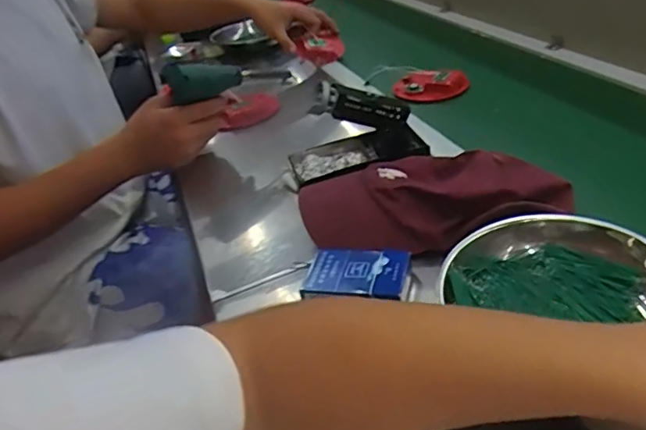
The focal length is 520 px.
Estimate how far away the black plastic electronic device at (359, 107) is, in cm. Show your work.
Edges: (316, 96), (408, 118)
Physical size ≈ 11.3 cm
Apparent size = √((408 - 316)² + (118 - 96)²) = 95 px
Depth = focal length × physical size / apparent size = 520 × 11.3 / 95 = 61.9 cm
